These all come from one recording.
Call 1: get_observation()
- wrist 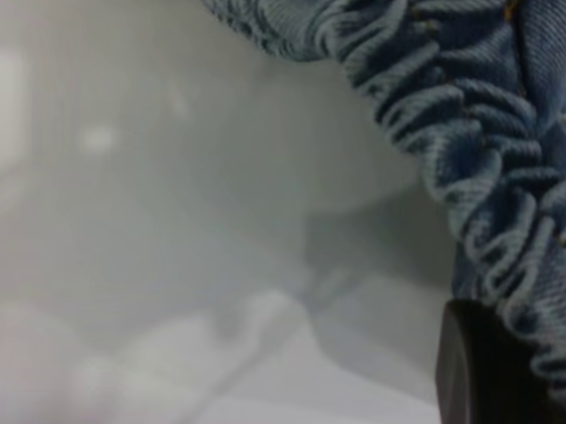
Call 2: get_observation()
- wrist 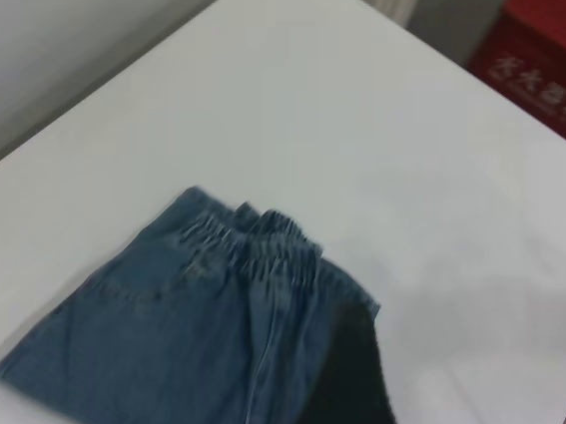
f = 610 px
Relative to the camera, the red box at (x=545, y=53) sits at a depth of 56.9 inches.
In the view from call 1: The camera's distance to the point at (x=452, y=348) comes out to 4.8 inches.
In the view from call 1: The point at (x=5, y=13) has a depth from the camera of 7.2 inches.
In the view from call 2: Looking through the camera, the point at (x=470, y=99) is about 32.6 inches away.
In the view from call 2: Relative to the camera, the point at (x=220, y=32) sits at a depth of 31.1 inches.
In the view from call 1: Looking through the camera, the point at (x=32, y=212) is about 7.8 inches away.
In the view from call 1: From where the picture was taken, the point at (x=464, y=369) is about 4.2 inches away.
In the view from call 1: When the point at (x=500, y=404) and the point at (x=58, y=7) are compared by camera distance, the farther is the point at (x=58, y=7).
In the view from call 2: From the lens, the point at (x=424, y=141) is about 30.3 inches away.
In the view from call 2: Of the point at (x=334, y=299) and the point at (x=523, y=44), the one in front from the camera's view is the point at (x=334, y=299).
